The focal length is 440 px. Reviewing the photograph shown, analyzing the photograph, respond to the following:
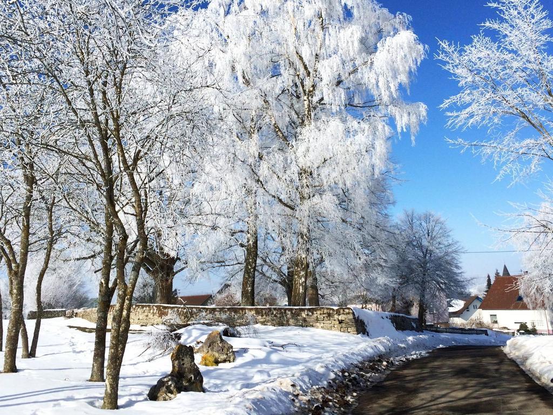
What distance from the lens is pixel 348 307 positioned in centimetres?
1427

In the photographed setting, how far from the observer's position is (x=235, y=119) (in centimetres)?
1578

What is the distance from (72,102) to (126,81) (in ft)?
3.38

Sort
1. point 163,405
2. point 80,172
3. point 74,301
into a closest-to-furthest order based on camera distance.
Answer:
point 163,405 → point 80,172 → point 74,301

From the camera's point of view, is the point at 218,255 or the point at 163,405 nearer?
the point at 163,405

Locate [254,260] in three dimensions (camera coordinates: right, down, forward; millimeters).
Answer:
(-826, 1988, 16578)

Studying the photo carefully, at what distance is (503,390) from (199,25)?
12.3 metres

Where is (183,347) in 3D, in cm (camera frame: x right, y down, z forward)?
(-148, 223, 702)

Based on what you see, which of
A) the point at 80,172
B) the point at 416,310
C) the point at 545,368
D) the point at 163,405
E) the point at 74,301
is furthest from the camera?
the point at 416,310

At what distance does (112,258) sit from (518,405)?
6.82 meters

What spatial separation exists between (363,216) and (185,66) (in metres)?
9.94

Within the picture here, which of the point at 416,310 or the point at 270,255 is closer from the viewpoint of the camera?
the point at 270,255

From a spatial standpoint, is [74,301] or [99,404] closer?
[99,404]

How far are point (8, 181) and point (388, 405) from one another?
7.47 m

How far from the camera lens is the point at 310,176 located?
15.9m

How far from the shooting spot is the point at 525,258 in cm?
2319

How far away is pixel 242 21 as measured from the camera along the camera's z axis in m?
16.3

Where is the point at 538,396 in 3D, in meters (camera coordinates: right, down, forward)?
(4.05, 2.91, 6.77)

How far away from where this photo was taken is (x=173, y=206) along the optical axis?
283 inches

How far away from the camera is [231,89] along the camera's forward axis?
50.4ft

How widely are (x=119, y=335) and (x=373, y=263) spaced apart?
1396 cm

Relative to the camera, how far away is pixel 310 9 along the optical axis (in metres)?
16.3

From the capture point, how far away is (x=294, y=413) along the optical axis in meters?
5.75
